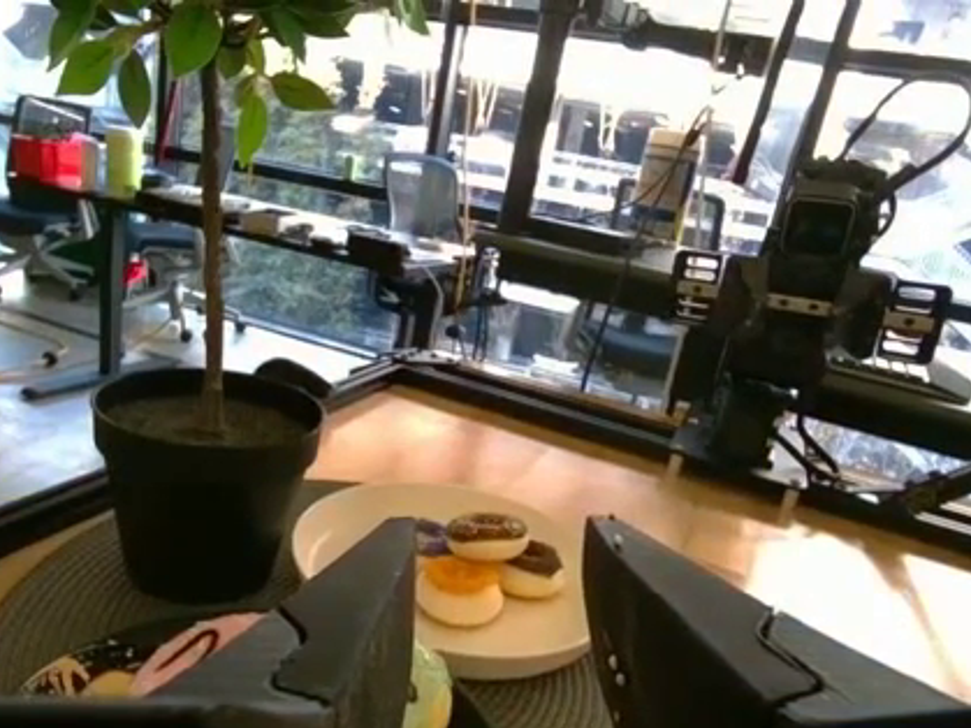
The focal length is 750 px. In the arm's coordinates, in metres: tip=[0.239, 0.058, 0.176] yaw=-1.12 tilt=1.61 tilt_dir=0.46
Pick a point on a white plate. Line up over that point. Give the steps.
White plate: at (499, 659)
Spot straight below the gripper: below the image
Gap right in the image ≈ 0.052 m
Gap up in the image ≈ 0.211 m
Image right, in the arm's axes = (cos(yaw), sin(yaw)) = (cos(-1.12), sin(-1.12)) = (0.436, -0.900)
Image up, in the arm's axes = (-sin(yaw), cos(yaw)) = (0.900, 0.436)
Move = gap right × image right + gap up × image up = 0.052 × (0.436, -0.900) + 0.211 × (0.900, 0.436) = (0.213, 0.045) m
Goal = tip + move = (0.239, 0.058) + (0.213, 0.045) = (0.452, 0.103) m
Distance to move = √(0.213² + 0.045²) = 0.218 m
Lined up already (within 0.02 m)? 0.218 ≥ 0.02, so no
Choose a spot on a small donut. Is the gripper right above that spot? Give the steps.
Small donut: at (487, 534)
Spot straight below the gripper: below the image
Gap right in the image ≈ 0.046 m
Gap up in the image ≈ 0.298 m
Image right, in the arm's axes = (cos(yaw), sin(yaw)) = (cos(-1.12), sin(-1.12)) = (0.436, -0.900)
Image up, in the arm's axes = (-sin(yaw), cos(yaw)) = (0.900, 0.436)
Move = gap right × image right + gap up × image up = 0.046 × (0.436, -0.900) + 0.298 × (0.900, 0.436) = (0.288, 0.089) m
Goal = tip + move = (0.239, 0.058) + (0.288, 0.089) = (0.527, 0.147) m
Distance to move = √(0.288² + 0.089²) = 0.301 m
Lined up (within 0.02 m)? 0.301 ≥ 0.02, so no
